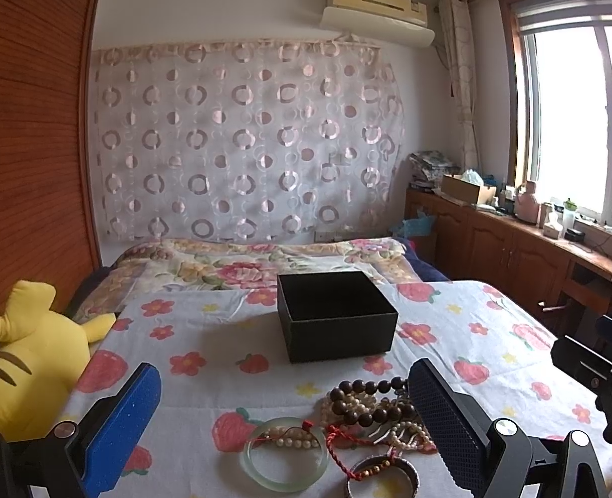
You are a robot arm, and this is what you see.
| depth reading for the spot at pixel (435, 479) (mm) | 184 |
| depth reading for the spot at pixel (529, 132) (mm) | 1607 |
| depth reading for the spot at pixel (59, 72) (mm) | 705 |
